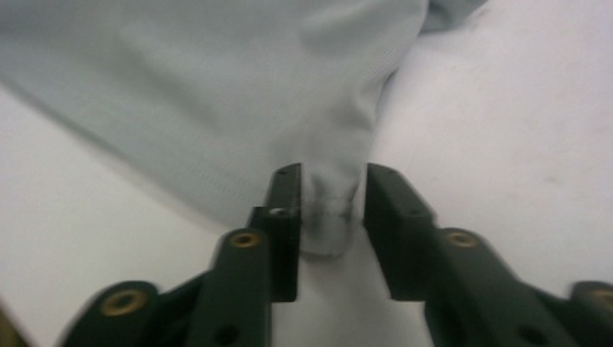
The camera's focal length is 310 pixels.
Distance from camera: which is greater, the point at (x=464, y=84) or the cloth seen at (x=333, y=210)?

the point at (x=464, y=84)

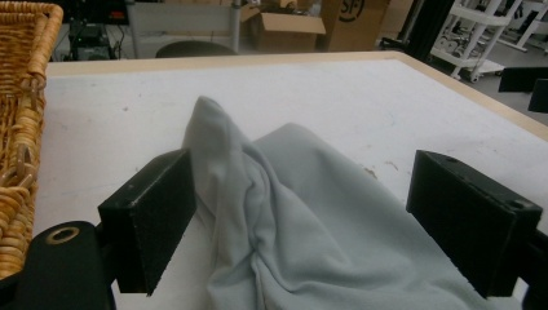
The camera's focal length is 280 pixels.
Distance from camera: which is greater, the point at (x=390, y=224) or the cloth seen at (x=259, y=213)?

the point at (x=390, y=224)

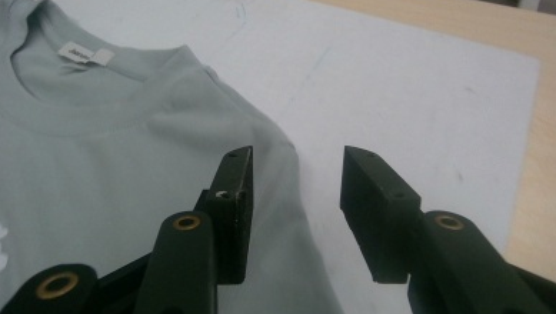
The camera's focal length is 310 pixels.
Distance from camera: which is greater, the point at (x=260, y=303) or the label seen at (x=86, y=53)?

the label seen at (x=86, y=53)

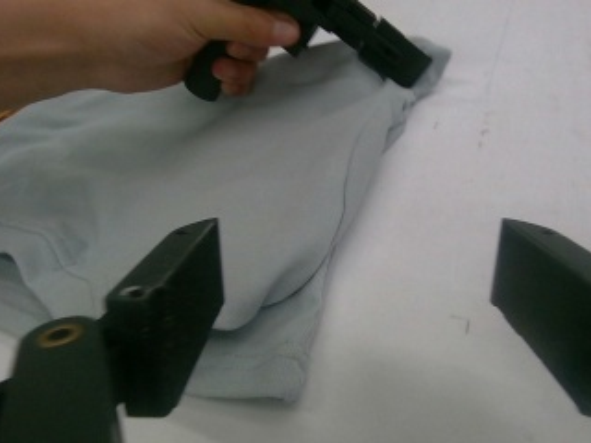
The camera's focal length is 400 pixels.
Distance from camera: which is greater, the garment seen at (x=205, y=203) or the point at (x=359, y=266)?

the garment seen at (x=205, y=203)

